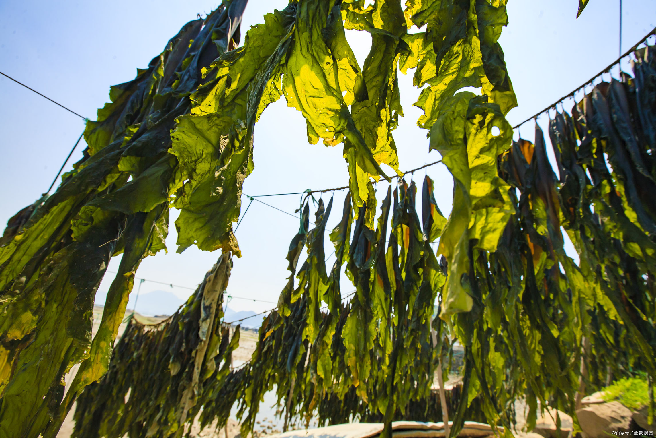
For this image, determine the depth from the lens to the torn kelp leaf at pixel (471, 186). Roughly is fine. Estimated at 82 centimetres.
